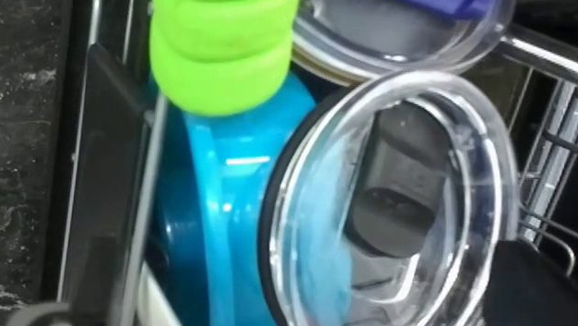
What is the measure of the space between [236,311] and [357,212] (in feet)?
0.143

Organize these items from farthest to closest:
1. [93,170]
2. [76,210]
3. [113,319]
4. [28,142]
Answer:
1. [28,142]
2. [76,210]
3. [93,170]
4. [113,319]

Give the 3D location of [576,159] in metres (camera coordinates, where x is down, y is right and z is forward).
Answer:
(-0.002, 0.167, 0.432)

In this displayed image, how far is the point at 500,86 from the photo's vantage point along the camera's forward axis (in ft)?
1.365

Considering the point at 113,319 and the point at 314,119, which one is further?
the point at 314,119

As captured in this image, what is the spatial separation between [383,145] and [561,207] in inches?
11.26

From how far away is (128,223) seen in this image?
22.9 centimetres

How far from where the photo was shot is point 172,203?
0.207 meters

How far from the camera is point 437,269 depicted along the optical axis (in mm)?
218

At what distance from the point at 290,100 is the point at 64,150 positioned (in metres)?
0.162

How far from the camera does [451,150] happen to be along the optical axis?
21.1 cm

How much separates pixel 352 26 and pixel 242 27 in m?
0.057

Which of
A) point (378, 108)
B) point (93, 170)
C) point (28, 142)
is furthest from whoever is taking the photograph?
point (28, 142)

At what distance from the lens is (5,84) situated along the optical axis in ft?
1.122

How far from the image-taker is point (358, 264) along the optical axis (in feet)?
0.648

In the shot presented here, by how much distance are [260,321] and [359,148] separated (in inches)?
2.21

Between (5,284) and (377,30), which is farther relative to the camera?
(5,284)

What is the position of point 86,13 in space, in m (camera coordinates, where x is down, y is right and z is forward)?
(-0.067, -0.091, 0.296)

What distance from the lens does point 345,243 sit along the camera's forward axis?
0.635ft

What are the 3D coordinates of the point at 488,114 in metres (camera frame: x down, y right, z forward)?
(-0.014, 0.056, 0.206)

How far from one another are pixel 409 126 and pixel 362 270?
0.141 feet

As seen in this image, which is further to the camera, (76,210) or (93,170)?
(76,210)

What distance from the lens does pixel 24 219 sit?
37.5 centimetres
